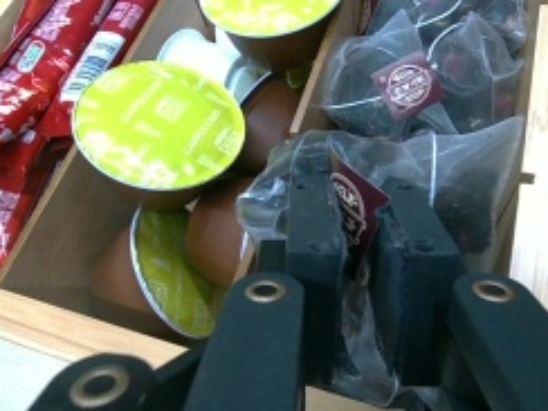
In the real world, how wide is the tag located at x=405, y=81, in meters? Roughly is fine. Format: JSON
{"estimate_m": 0.02}
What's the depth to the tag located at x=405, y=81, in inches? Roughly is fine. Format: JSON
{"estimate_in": 7}
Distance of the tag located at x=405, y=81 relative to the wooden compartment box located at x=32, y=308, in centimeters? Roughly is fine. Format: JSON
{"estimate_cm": 14}
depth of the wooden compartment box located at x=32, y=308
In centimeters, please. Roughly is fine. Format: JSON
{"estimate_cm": 14}
